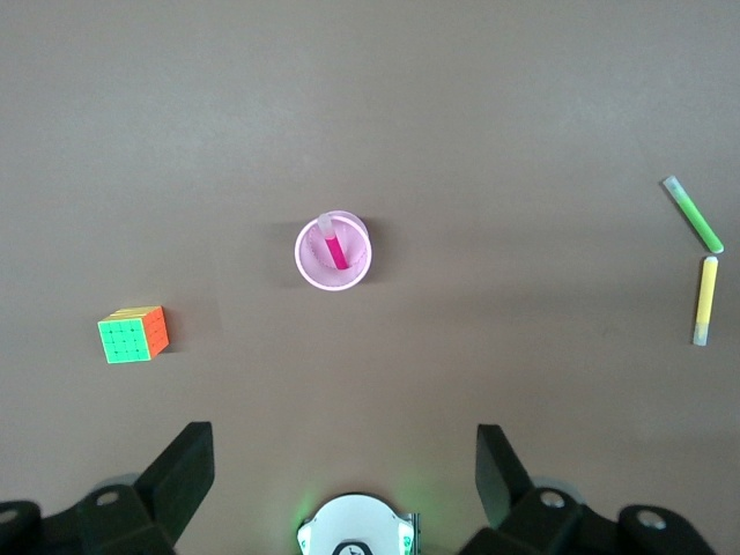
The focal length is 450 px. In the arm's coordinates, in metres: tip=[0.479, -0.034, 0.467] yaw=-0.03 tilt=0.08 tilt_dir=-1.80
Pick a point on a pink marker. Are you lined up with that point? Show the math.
Pink marker: pixel (337, 250)
Spot straight below the gripper: (371, 269)
Gap right in the image: about -0.042 m
Gap up in the image: about 0.034 m
Image right, in the arm's axes = (cos(yaw), sin(yaw)) = (cos(-0.03), sin(-0.03)) = (1.000, -0.030)
Image up, in the arm's axes = (-sin(yaw), cos(yaw)) = (0.030, 1.000)
Move = gap right * image right + gap up * image up = -0.042 * (1.000, -0.030) + 0.034 * (0.030, 1.000) = (-0.041, 0.035) m
New position = tip + move = (0.479, -0.034) + (-0.041, 0.035) = (0.438, 0.001) m
Length of the move = sqrt((-0.041)^2 + 0.035^2) = 0.054 m
Lined up (within 0.02 m)? 0.054 >= 0.02, so no
